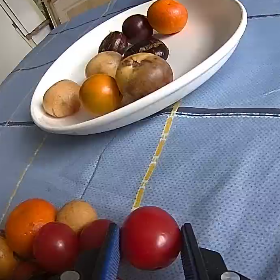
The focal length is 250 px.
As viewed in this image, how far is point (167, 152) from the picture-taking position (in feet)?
0.586

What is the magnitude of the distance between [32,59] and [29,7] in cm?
114.0

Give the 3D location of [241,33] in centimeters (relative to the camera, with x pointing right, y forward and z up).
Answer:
(7.8, 17.3, 8.6)

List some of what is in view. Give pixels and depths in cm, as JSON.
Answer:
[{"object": "glossy red fruit", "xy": [151, 238], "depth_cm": 10.3}, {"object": "dish", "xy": [214, 40], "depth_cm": 23.4}]

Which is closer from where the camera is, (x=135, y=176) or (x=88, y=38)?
(x=135, y=176)

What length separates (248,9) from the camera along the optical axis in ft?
0.886

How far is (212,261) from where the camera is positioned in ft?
0.276

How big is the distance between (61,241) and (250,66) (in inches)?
7.81

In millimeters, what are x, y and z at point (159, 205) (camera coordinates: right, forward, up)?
(12, 153, -41)

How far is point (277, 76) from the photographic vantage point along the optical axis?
0.575 feet

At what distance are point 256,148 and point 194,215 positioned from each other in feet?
0.191

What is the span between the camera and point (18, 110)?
0.389m

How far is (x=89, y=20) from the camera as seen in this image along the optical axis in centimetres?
56.2

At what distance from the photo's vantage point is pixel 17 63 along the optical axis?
1.367 metres

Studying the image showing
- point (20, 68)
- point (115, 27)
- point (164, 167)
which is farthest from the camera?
point (20, 68)

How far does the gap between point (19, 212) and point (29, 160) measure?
0.116 meters

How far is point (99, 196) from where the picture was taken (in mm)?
181

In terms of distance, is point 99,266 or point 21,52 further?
point 21,52
